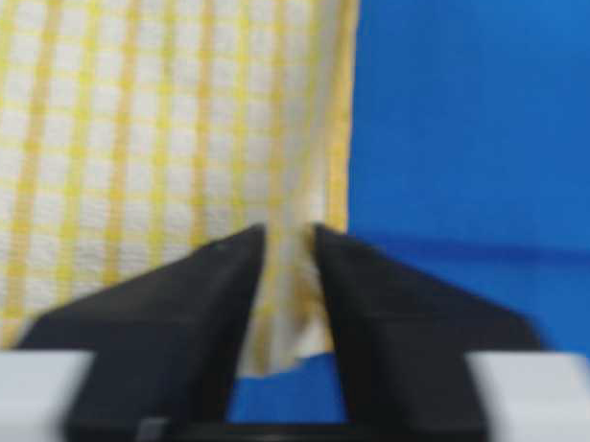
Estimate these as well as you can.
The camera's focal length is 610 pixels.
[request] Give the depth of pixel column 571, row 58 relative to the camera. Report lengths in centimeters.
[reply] 25.5 centimeters
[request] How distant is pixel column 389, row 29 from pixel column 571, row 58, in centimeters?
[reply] 8.2 centimeters
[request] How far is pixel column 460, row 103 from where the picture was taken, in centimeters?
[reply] 23.7 centimeters
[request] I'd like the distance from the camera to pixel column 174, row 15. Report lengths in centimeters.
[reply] 21.2 centimeters
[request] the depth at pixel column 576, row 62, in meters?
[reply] 0.255 meters
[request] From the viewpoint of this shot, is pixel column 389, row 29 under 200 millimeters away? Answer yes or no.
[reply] No
